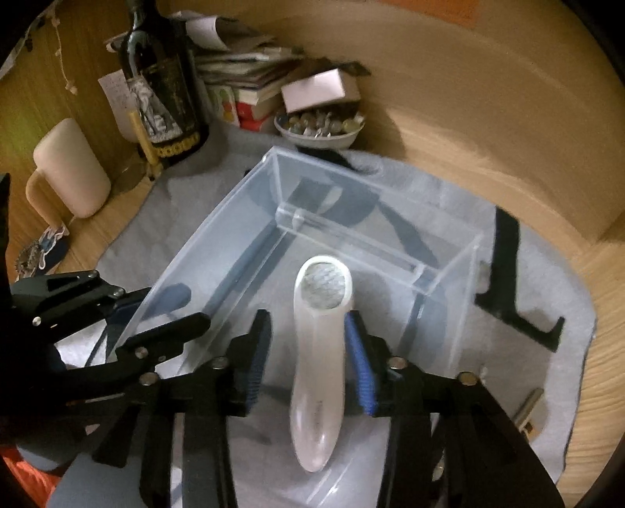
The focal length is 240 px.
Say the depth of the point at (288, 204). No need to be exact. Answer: 8 inches
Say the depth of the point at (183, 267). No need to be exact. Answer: 5 inches
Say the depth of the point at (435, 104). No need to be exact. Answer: 8 inches
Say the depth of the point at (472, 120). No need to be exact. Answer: 8 inches
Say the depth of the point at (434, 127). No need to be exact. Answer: 9 inches
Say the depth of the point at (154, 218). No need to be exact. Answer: 9 inches
